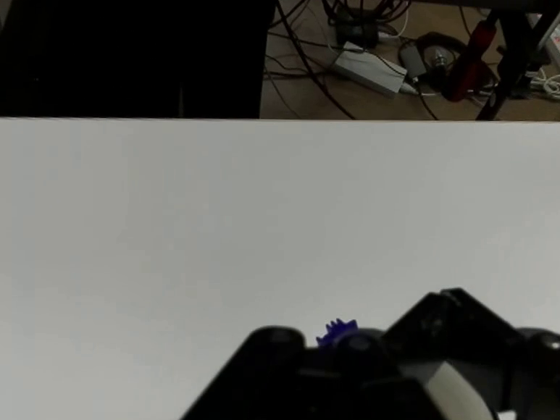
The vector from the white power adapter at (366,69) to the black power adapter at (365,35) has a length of 4 inches.
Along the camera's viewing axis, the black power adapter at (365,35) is 57 inches out.
